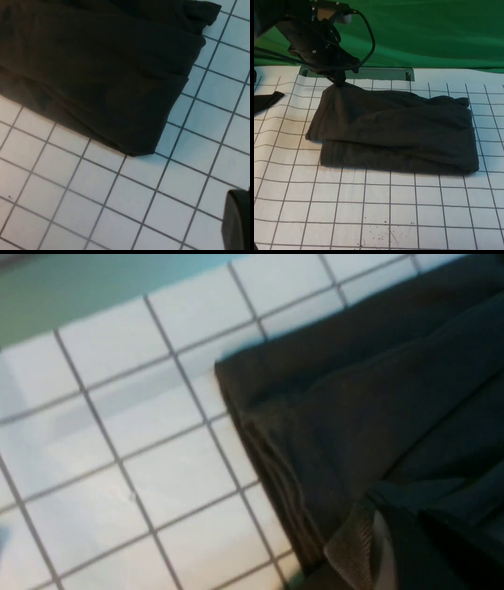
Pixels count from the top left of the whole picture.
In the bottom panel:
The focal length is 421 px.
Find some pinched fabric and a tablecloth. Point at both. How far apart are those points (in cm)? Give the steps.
Pinched fabric: at (398, 408), depth ≈ 22.1 cm
Tablecloth: at (342, 397), depth ≈ 21.6 cm
Difference across the image ≈ 3.1 cm
Depth difference = 22.1 - 21.6 = 0.5 cm
Straight-line distance = sqrt(difference across the image^2 + depth difference^2) = sqrt(3.1^2 + 0.5^2) = 3.1 cm
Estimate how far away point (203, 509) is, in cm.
20.9
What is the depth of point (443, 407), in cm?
22.5
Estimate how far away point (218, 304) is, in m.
0.218
